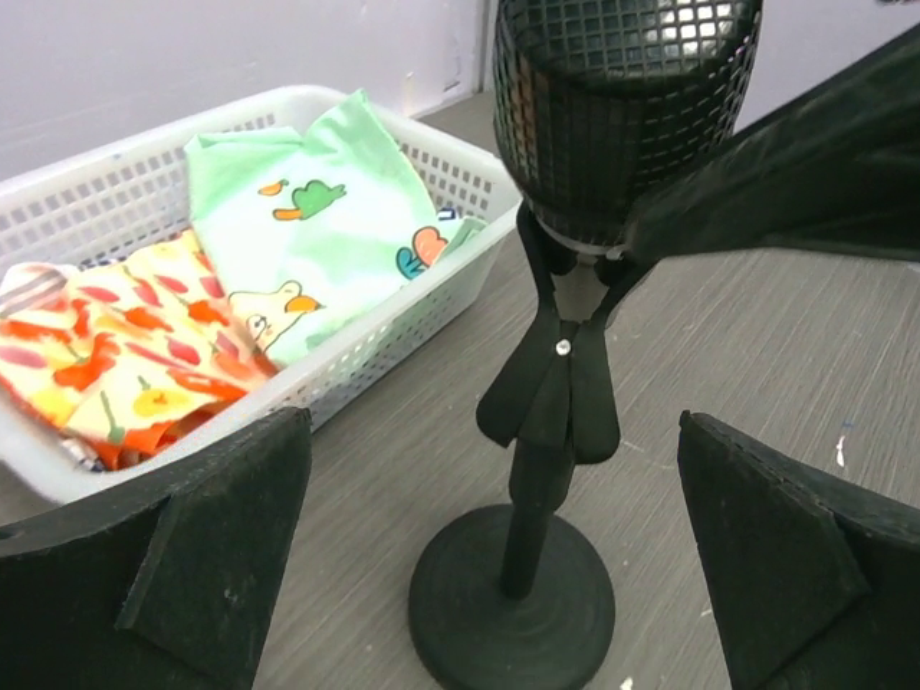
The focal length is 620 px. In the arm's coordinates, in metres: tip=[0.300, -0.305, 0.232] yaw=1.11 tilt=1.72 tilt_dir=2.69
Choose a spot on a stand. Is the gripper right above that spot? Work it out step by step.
Stand: at (511, 597)
Where the gripper would land: (493, 423)
Gap right in the picture ≈ 0.019 m
Gap up in the picture ≈ 0.053 m, ignoring height (the point only appears below the landing spot because of the viewpoint)
Picture right, in the arm's axes = (cos(yaw), sin(yaw)) = (cos(1.11), sin(1.11)) = (0.445, 0.896)
Picture up, in the arm's axes = (-sin(yaw), cos(yaw)) = (-0.896, 0.445)
Move = gap right × picture right + gap up × picture up = 0.019 × (0.445, 0.896) + 0.053 × (-0.896, 0.445) = (-0.039, 0.041) m
Target = tip + move = (0.300, -0.305) + (-0.039, 0.041) = (0.261, -0.264) m
Distance to move = √((-0.039)² + 0.041²) = 0.057 m
Lined up (within 0.02 m)? 0.057 ≥ 0.02, so no
